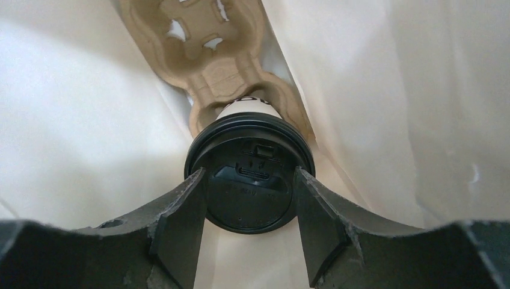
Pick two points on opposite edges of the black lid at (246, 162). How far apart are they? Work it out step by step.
True size ~ 8.0 cm
Edges: (222, 118), (281, 225)
Apparent size = sqrt((281 - 222)**2 + (225 - 118)**2) = 122 px
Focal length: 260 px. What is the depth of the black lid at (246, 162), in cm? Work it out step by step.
Depth = focal length * true size / apparent size = 260 * 8.0 / 122 = 17.0 cm
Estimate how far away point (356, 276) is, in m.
0.063
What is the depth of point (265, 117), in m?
0.160
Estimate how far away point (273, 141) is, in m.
0.154
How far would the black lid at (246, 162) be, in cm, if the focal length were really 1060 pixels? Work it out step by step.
Depth = focal length * true size / apparent size = 1060 * 8.0 / 122 = 69.5 cm
